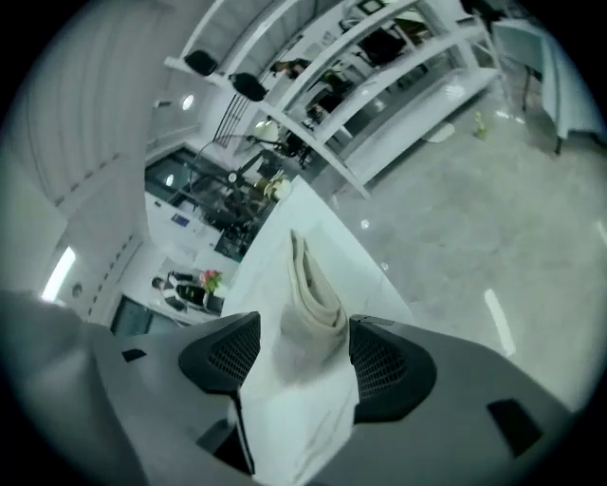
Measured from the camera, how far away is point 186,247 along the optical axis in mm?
2726

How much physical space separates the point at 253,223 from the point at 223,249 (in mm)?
1167

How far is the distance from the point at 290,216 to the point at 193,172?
6374 mm

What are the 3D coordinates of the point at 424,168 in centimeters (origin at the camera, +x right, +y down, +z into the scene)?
(90.4, -58.1, 81.5)

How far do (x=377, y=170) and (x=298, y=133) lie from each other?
0.67 meters

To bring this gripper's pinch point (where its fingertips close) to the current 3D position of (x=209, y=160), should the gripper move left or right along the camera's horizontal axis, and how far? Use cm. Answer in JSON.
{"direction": "left", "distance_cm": 418.5}

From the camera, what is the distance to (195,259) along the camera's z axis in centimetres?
248.5

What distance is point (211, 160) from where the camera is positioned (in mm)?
5126

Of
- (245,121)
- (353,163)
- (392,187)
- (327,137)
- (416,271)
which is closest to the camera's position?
(416,271)

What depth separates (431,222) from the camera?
2.273 ft

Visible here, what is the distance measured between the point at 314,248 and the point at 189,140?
8.12 meters

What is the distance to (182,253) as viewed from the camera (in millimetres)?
2522

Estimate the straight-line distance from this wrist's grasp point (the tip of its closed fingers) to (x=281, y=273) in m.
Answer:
0.15

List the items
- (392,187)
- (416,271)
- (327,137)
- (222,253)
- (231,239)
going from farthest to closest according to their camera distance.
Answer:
(231,239), (222,253), (392,187), (327,137), (416,271)

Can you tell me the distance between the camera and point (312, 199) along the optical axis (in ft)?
0.93

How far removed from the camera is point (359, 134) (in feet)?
4.11

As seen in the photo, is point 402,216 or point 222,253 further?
point 222,253

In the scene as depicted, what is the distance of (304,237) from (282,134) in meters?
2.56

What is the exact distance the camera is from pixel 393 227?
35.83 inches

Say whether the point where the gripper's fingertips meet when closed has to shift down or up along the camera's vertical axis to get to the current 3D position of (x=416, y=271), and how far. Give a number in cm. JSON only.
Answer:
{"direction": "down", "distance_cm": 9.0}

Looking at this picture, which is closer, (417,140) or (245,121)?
(417,140)

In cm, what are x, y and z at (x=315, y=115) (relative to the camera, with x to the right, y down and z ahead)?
(14.6, -173.6, 152.2)

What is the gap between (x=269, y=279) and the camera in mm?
289

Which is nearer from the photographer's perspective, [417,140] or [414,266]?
[414,266]

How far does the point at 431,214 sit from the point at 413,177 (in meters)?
0.39

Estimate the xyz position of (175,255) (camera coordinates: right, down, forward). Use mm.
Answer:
(-2655, 213, 2379)

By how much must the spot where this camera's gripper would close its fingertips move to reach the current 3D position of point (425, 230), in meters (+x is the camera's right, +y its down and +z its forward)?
(0.735, -0.145, 0.604)
